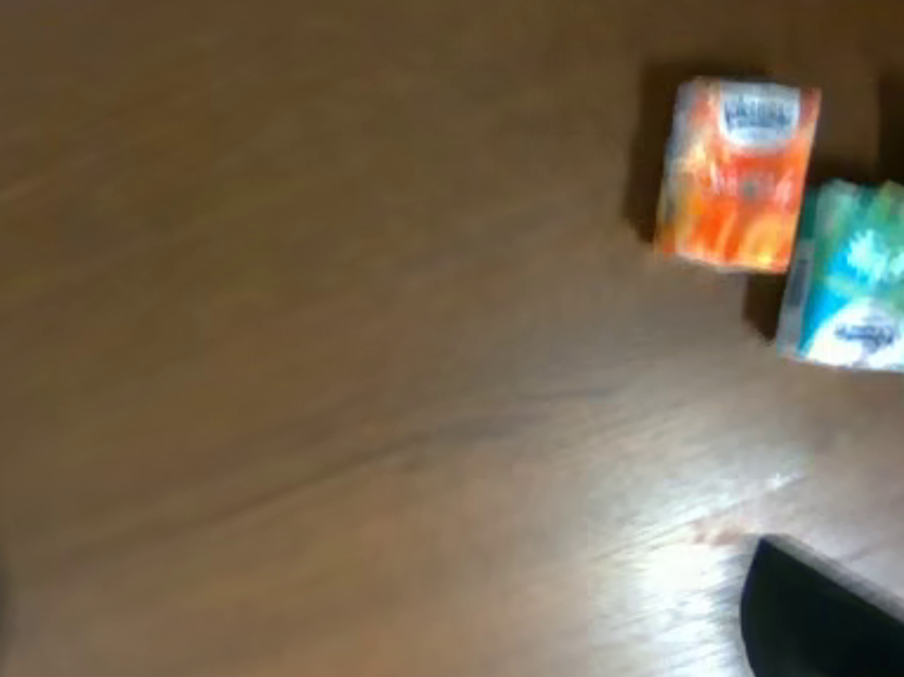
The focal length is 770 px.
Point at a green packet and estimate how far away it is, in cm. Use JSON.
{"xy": [857, 307], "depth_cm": 32.6}
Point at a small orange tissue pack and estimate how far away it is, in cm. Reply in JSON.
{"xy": [747, 123], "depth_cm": 32.0}
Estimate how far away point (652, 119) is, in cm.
34.2
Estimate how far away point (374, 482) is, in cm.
35.2
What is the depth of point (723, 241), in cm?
32.5
